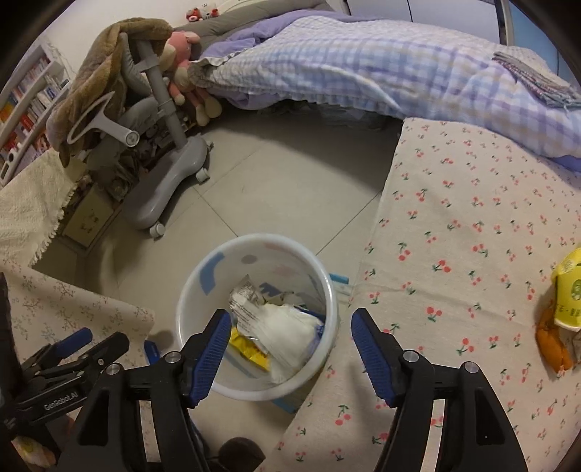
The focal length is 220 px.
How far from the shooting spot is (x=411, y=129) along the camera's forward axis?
0.276m

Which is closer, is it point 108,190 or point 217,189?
point 217,189

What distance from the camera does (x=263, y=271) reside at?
324mm

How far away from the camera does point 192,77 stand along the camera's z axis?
2.847 ft

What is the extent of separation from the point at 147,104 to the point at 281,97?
1.790 ft

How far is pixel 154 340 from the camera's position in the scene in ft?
2.005

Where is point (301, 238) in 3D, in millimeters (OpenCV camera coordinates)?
(26, -49, 623)

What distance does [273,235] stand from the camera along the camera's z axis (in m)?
0.260

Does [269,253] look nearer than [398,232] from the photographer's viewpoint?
No

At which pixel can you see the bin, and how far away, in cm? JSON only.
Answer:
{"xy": [254, 250], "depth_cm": 28.3}

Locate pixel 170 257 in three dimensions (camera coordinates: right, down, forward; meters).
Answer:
(-0.458, 0.008, 0.759)

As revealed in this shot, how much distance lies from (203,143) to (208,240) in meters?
0.594

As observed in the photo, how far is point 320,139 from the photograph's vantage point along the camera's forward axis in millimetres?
821

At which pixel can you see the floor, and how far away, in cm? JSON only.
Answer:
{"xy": [283, 188], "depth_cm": 74.1}

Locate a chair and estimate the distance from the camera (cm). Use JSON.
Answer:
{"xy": [163, 174], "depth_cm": 90.5}

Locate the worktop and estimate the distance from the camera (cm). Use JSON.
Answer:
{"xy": [471, 225], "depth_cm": 17.3}

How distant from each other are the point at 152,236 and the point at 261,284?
745 millimetres

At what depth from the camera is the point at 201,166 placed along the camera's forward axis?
2.977 ft

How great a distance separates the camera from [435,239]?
7.34 inches

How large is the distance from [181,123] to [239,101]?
561mm

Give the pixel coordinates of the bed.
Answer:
(363, 61)

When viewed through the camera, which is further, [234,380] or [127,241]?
[127,241]
